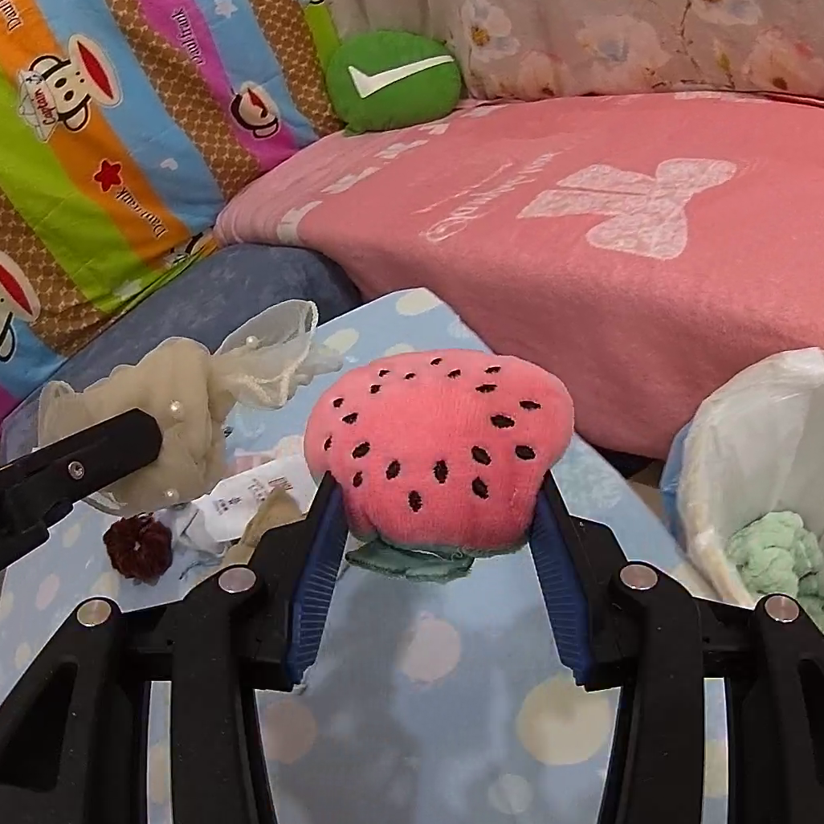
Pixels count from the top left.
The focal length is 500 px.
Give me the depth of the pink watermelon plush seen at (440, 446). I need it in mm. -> Close to 108 mm.
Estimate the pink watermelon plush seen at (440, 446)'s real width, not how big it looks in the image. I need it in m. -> 0.059 m or so.
